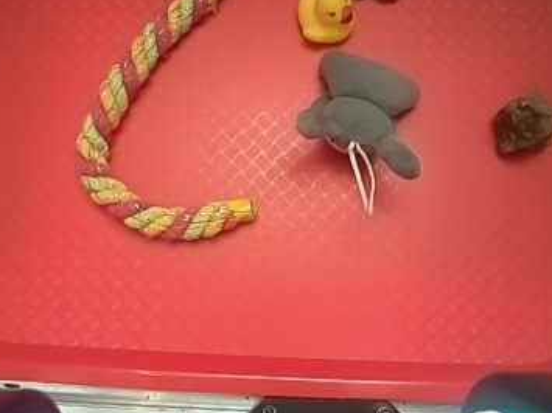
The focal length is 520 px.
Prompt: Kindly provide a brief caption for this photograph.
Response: Assorted small objects on a red surface

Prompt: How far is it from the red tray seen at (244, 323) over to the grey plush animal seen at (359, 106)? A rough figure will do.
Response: Approx. 13 cm.

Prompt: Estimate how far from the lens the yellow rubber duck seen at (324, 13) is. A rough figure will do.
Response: Approx. 29 cm.

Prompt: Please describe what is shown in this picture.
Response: A multicoloured twisted rope, a grey plush toy with a white cord loop, a yellow rubber duck and a rough brown rock-like object lie on a textured red surface.

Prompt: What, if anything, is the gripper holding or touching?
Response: Nothing that can be seen

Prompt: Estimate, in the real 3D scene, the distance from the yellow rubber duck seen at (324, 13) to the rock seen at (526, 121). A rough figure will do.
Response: Approx. 12 cm.

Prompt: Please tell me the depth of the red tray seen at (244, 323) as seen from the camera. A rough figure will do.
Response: Approx. 28 cm.

